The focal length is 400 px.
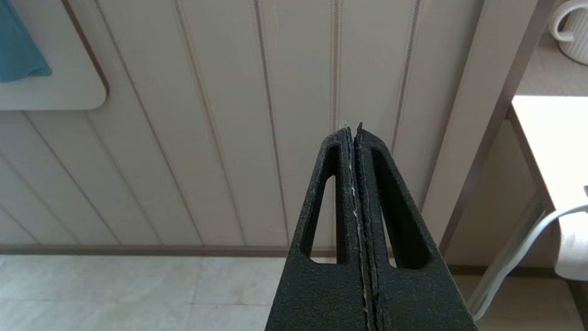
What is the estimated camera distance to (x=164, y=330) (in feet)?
3.797

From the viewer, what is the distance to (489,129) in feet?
1.714

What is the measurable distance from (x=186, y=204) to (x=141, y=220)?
0.609 feet

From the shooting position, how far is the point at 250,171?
91.0cm

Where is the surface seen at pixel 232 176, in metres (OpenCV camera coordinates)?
(-0.141, 0.026, 0.935)

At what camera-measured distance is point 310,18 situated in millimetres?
595

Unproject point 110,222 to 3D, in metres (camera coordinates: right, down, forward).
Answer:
(-0.527, 0.164, 1.175)

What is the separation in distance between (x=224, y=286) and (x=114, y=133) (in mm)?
589

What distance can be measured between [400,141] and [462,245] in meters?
0.463

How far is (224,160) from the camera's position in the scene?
0.892 meters

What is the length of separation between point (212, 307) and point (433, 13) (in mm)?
992

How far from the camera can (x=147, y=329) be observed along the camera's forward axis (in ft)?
3.827

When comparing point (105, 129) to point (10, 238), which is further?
point (10, 238)

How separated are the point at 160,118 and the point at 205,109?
10.3 cm

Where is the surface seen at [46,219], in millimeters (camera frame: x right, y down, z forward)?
(-721, 157, 1199)

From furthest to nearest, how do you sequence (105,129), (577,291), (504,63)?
(577,291)
(105,129)
(504,63)

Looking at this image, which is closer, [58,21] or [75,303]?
[58,21]

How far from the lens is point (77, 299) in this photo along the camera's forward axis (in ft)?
4.109

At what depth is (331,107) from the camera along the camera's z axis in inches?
28.75

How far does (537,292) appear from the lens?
1143 millimetres

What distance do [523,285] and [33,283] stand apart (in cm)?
152.4

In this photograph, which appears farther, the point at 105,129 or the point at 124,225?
the point at 124,225

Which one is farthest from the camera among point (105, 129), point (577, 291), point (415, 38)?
point (577, 291)
